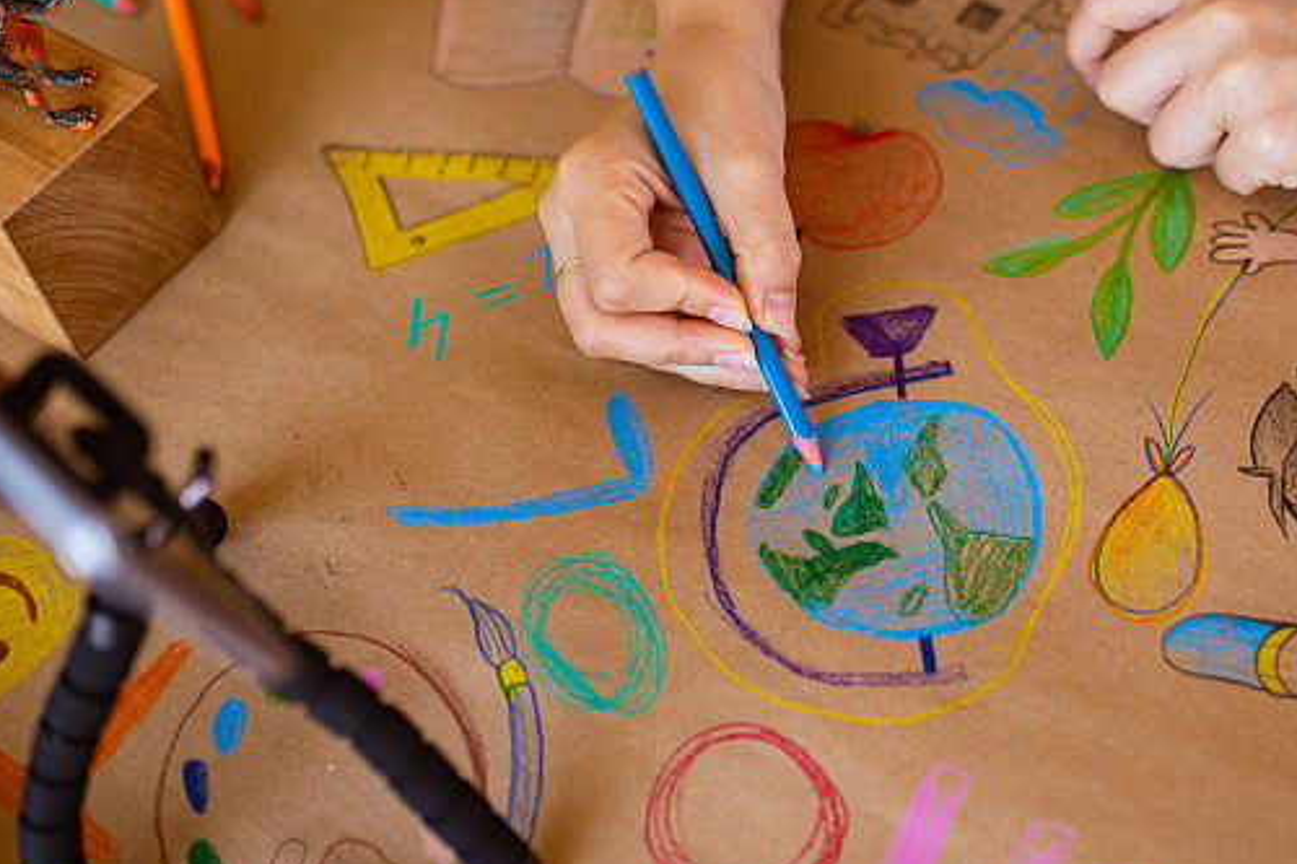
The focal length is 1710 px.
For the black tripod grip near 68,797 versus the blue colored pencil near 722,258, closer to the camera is the black tripod grip.
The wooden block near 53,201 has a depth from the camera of 61.4 cm.
